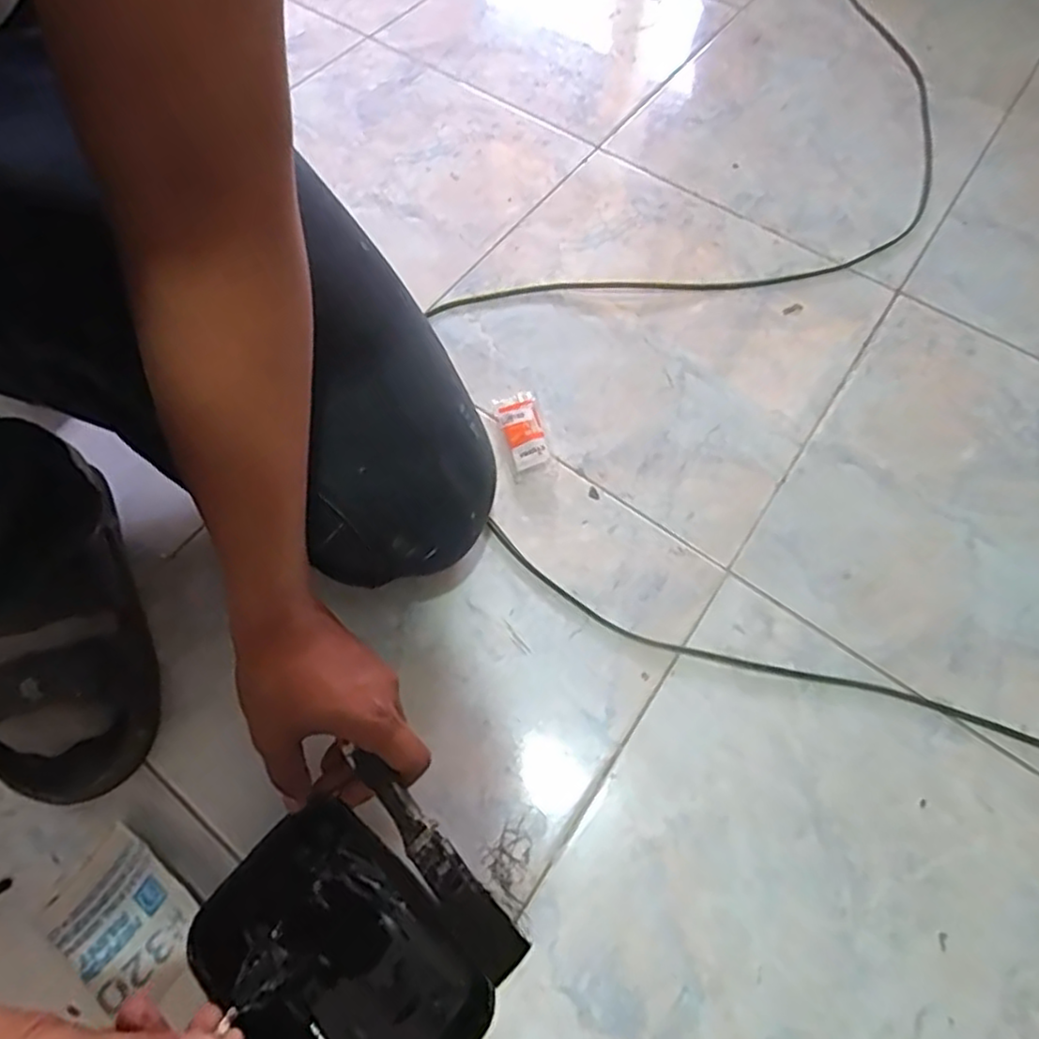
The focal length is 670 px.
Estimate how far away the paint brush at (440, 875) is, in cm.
38.6
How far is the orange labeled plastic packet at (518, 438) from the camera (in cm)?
63.4
